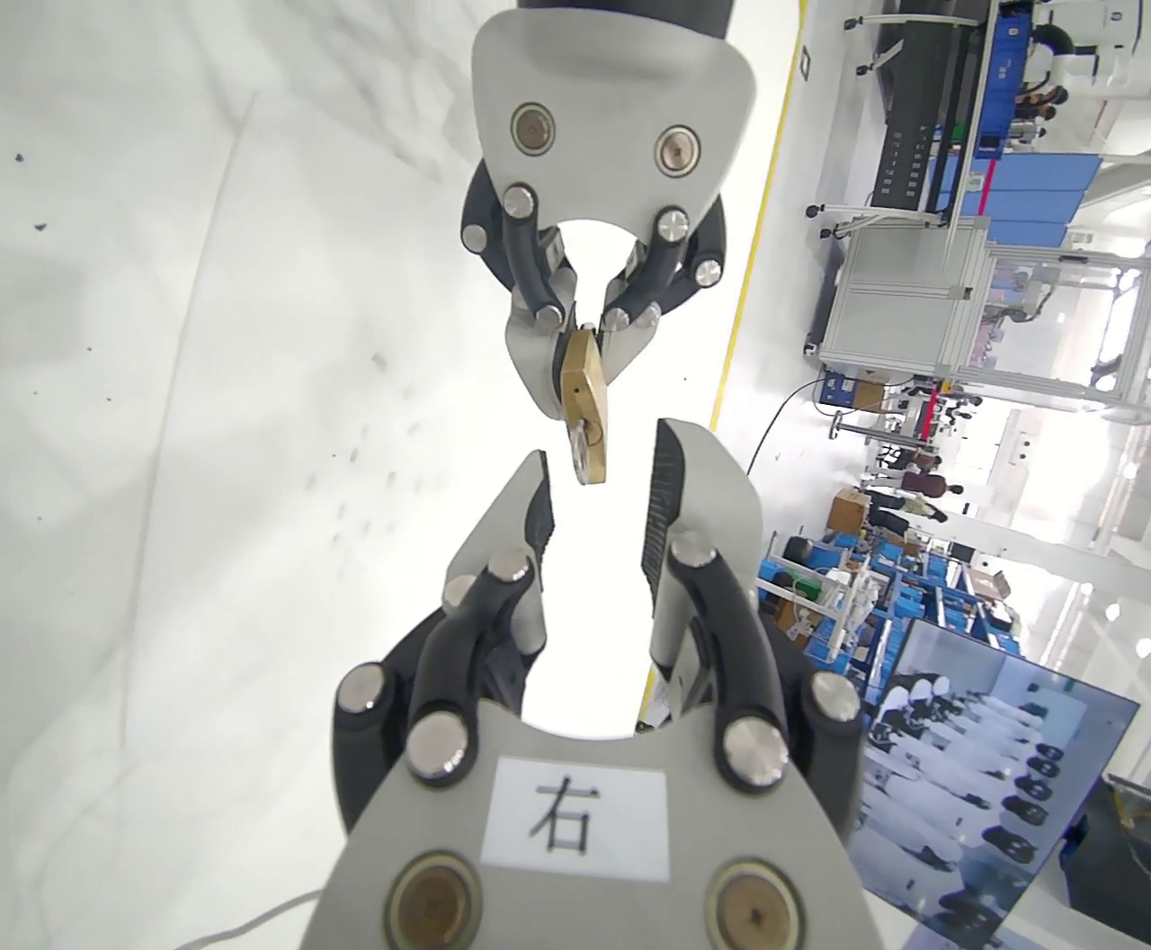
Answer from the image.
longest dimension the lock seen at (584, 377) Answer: 2.1 inches.
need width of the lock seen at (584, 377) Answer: 0.6 inches.
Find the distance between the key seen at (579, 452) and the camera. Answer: 5.8 inches.
